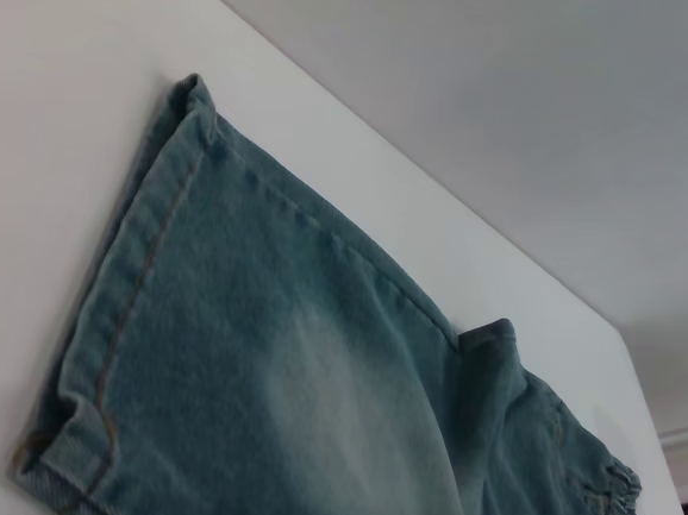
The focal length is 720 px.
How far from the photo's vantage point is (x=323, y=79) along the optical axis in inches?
16.87

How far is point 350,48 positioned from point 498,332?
18.3cm

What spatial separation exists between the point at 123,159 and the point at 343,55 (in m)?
0.191

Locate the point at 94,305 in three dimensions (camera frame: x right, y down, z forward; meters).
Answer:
(-0.075, 0.014, 0.217)

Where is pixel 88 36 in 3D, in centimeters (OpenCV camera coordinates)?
(-9.5, -8.3, 27.1)

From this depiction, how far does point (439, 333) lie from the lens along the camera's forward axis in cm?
40.8

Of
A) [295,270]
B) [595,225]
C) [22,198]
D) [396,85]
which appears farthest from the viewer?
[595,225]

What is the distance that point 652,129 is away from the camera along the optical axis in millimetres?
509

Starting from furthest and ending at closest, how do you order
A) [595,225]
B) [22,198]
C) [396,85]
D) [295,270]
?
[595,225] → [396,85] → [295,270] → [22,198]

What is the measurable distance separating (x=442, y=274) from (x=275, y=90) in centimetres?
16.4

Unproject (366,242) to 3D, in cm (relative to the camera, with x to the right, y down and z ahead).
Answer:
(1.1, -0.8, 36.8)

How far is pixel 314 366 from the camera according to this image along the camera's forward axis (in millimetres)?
303

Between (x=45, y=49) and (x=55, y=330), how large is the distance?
103 mm

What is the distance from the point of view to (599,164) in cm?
54.1

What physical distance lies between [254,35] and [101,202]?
16.8 centimetres

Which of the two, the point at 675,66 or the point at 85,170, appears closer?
the point at 85,170

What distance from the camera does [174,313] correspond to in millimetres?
247

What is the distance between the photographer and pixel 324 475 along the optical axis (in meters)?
0.281

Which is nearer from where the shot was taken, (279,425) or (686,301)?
(279,425)

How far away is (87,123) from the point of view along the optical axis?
0.830 ft

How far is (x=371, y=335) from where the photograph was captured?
0.344 metres

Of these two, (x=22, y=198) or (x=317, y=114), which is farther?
(x=317, y=114)

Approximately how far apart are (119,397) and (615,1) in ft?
1.111
